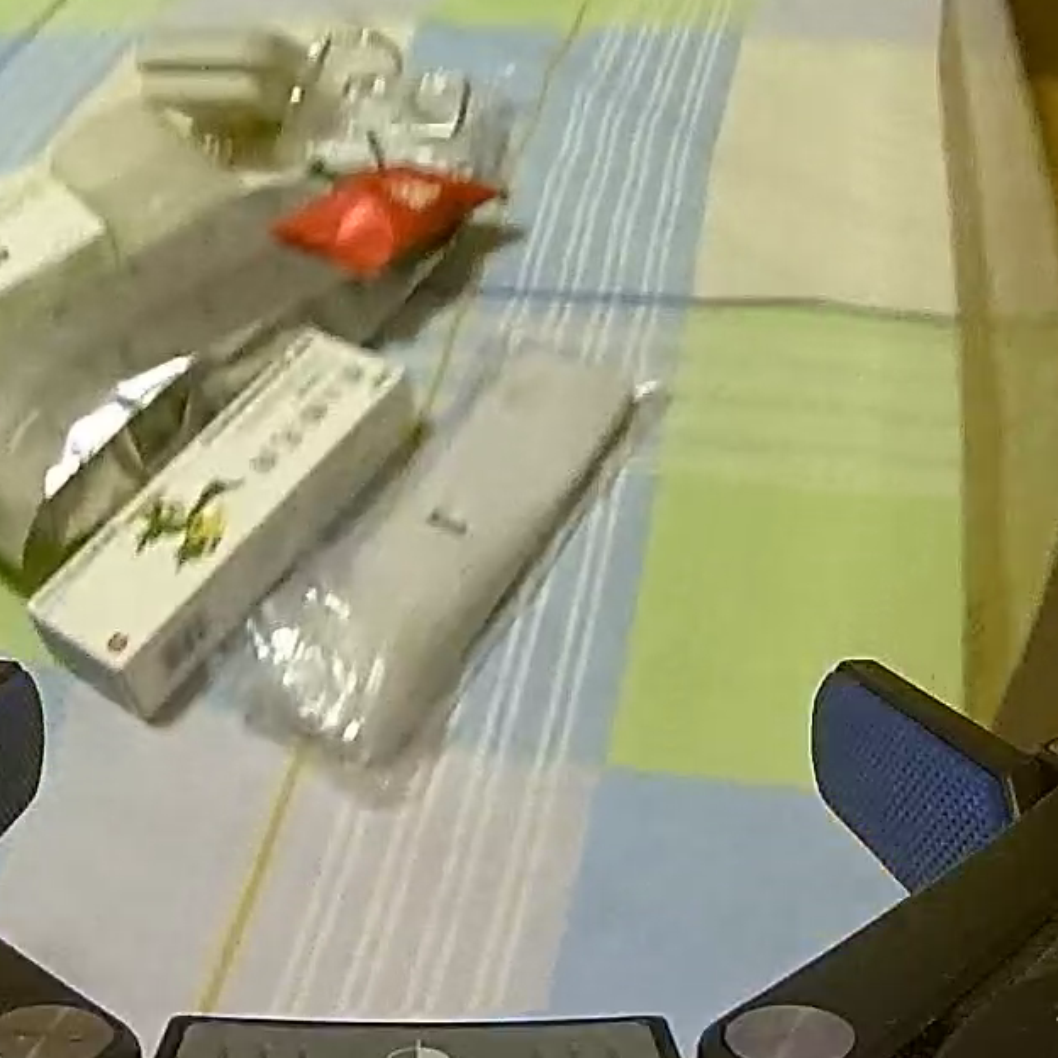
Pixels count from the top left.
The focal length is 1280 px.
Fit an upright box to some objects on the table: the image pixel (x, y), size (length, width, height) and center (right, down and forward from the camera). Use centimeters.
clear plastic wrapped package: [363, 650], [14.2, 4.9, 1.9], [-2.0, 0.1, 34.1] cm

